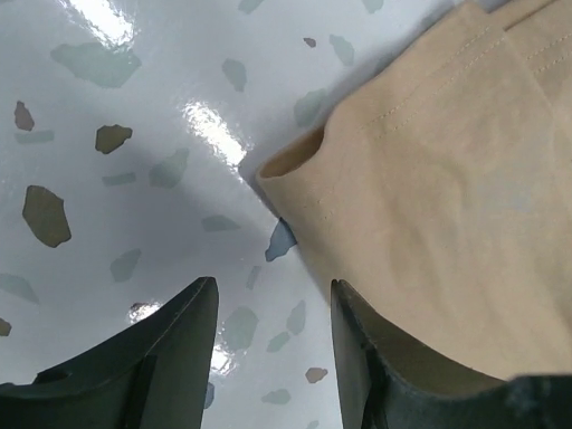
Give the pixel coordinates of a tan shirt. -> [469, 190]
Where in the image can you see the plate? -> not in view
